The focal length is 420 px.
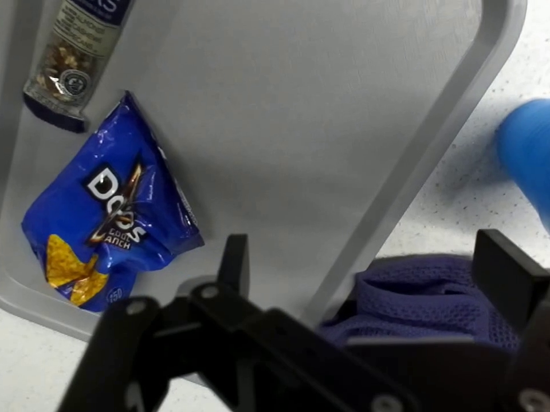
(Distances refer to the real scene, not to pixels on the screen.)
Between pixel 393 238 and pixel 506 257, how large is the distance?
8.08 inches

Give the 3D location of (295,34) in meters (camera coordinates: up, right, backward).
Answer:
(0.114, 0.013, -0.275)

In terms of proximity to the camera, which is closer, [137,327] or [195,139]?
[137,327]

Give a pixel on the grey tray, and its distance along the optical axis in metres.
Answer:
(313,86), 0.289 metres

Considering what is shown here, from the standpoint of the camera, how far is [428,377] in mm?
84

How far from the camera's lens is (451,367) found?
0.282ft

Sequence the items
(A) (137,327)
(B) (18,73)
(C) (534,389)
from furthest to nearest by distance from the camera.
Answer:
(B) (18,73), (A) (137,327), (C) (534,389)

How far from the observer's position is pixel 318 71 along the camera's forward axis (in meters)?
0.284

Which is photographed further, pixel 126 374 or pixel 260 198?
pixel 260 198

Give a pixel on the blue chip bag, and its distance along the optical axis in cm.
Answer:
(102, 212), 28.9 cm

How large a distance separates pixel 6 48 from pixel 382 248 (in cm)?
30.7

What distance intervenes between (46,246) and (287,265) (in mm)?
182

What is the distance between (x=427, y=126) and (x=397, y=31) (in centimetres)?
6.8

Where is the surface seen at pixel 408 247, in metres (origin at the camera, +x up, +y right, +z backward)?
(-0.034, 0.109, -0.340)

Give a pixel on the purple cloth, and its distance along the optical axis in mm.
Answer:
(423, 297), 316 mm

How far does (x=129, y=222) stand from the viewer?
11.55 inches

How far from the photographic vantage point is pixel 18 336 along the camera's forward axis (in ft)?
1.345

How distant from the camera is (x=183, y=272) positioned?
362mm

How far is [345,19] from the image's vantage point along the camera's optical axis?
26.9 cm

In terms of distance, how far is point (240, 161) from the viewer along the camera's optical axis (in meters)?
0.315
